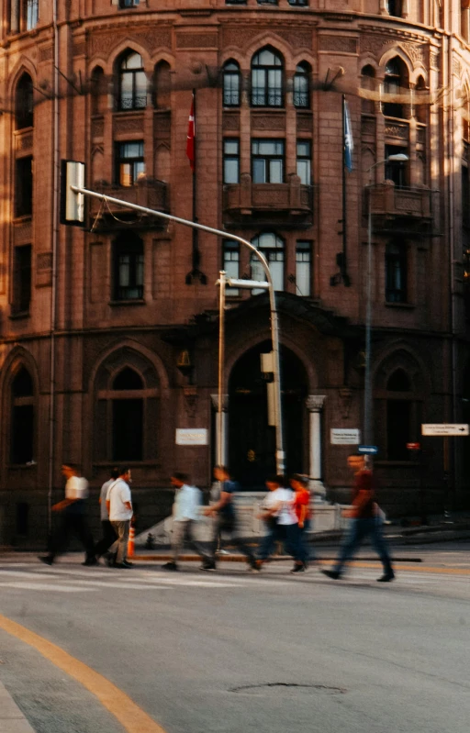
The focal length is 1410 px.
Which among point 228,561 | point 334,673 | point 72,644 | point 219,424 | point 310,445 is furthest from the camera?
point 310,445

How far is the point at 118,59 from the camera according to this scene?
4328cm

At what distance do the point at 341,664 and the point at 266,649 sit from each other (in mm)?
1018

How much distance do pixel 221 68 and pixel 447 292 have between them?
9850 millimetres

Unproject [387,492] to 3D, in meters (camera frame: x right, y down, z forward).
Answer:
(4.53, 3.73, 41.75)

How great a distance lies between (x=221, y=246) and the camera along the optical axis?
41.9 meters

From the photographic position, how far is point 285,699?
8.32 meters

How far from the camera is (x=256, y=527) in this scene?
37.2 m

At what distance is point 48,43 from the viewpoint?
1745 inches

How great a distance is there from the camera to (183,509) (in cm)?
2253

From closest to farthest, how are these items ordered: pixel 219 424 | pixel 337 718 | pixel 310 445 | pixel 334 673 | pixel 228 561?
pixel 337 718 → pixel 334 673 → pixel 228 561 → pixel 219 424 → pixel 310 445

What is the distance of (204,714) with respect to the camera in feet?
25.8

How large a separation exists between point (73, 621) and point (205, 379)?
1115 inches

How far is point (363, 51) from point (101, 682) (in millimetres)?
36157

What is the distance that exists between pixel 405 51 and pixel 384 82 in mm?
1413

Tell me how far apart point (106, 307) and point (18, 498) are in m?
6.58

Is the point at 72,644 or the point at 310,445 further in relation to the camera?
the point at 310,445

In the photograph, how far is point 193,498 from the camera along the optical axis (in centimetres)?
2259

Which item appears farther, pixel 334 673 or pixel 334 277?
pixel 334 277

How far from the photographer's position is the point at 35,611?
14.1 meters

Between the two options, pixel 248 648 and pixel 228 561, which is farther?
pixel 228 561

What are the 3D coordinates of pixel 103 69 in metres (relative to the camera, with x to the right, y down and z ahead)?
(-4.05, -9.14, 43.31)

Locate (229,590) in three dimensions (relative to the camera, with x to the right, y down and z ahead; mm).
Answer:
(-60, 2661, 16734)
